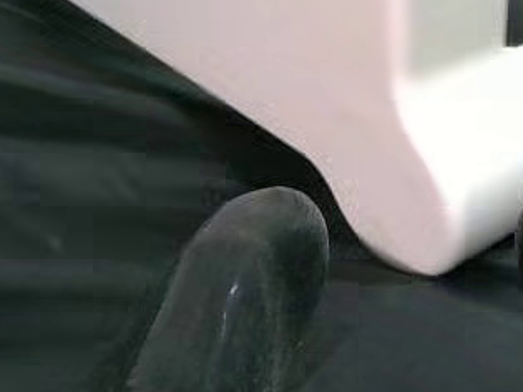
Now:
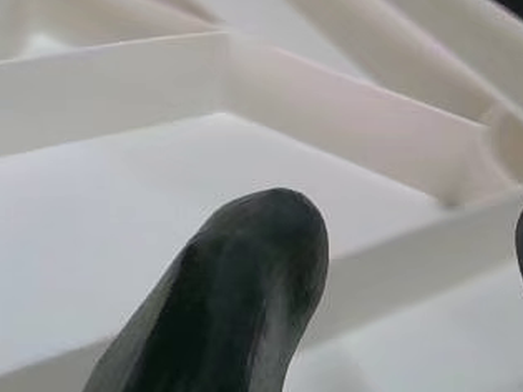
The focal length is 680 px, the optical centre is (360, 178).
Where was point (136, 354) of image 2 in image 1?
on the gripper
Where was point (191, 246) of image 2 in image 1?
on the gripper
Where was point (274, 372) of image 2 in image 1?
on the gripper
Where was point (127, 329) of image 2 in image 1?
on the gripper
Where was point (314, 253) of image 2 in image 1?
on the gripper
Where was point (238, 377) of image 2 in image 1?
on the gripper
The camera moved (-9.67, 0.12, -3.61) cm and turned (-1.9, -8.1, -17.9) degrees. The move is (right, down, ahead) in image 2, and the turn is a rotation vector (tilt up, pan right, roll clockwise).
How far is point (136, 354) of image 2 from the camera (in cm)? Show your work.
Match in image 1: it moves with the camera, so can't triangulate
Depth ≈ 6.4 cm
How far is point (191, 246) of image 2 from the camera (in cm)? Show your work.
Match in image 1: it moves with the camera, so can't triangulate
Depth ≈ 7.9 cm
